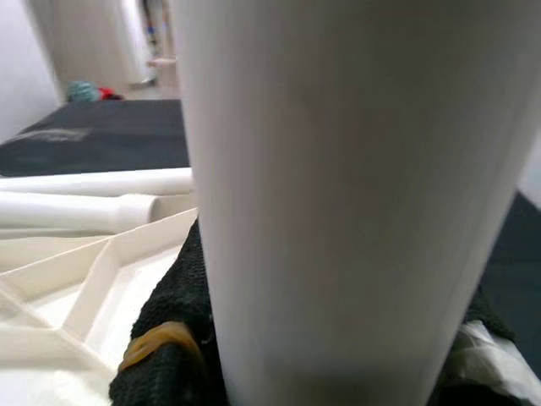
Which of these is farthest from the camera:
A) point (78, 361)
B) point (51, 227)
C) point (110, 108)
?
point (110, 108)

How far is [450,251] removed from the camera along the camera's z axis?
5.4cm

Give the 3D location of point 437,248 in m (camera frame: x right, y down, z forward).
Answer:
(0.026, 0.007, 0.053)

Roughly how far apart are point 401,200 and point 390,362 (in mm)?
33

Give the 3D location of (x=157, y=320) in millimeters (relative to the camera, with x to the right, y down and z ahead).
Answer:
(-20, 22, 63)

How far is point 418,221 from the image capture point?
50mm

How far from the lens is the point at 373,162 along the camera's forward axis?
4.5 centimetres

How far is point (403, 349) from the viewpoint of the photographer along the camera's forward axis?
62mm

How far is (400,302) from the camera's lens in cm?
5.6

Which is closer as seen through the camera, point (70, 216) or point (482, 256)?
point (482, 256)

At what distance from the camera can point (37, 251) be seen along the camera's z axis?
300 millimetres

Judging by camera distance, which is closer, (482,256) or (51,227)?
(482,256)

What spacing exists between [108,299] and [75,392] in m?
0.08

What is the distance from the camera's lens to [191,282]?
6.7 centimetres

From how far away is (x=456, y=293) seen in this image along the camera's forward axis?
0.06m

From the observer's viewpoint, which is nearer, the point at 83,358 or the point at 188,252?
the point at 188,252

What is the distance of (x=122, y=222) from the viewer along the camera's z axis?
29.9cm

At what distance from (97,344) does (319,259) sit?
0.784 feet

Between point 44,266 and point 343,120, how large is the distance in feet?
0.99

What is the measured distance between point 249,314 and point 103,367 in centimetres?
20.6

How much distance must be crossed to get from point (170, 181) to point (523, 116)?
323 millimetres

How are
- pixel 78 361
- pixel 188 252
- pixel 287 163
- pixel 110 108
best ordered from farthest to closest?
pixel 110 108
pixel 78 361
pixel 188 252
pixel 287 163

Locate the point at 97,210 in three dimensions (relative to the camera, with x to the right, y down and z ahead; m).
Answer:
(-0.154, 0.009, 0.309)
